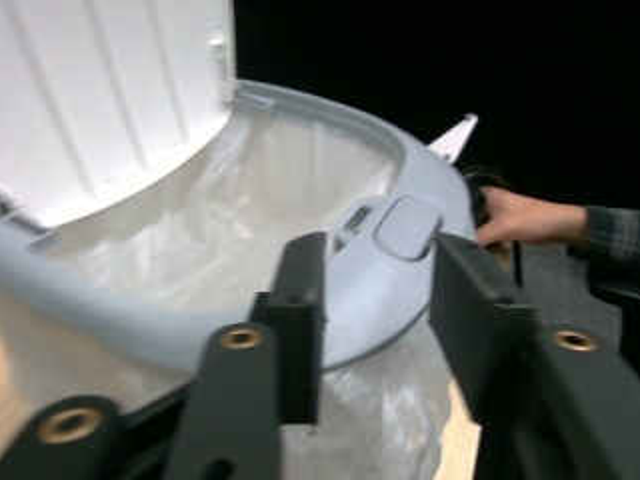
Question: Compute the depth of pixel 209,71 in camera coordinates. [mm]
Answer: Pixel 209,71 sits about 261 millimeters away.

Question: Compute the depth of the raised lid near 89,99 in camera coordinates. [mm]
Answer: The raised lid near 89,99 sits about 202 millimeters away.

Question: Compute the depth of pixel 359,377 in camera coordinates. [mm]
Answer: Pixel 359,377 sits about 147 millimeters away.

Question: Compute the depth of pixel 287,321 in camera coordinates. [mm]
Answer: Pixel 287,321 sits about 77 millimeters away.

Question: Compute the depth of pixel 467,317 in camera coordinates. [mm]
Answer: Pixel 467,317 sits about 85 millimeters away.

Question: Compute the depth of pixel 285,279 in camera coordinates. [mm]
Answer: Pixel 285,279 sits about 87 millimeters away.

